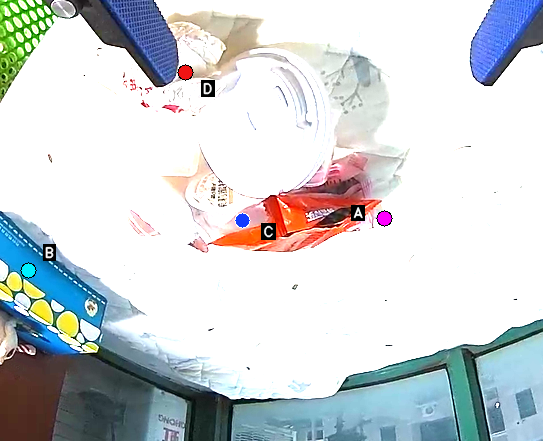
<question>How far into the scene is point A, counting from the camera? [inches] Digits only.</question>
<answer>12.9</answer>
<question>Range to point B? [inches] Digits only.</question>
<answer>14.9</answer>
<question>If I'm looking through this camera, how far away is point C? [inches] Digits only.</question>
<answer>9.6</answer>
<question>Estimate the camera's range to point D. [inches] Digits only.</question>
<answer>7.3</answer>
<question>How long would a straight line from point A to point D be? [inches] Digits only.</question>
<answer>8.9</answer>
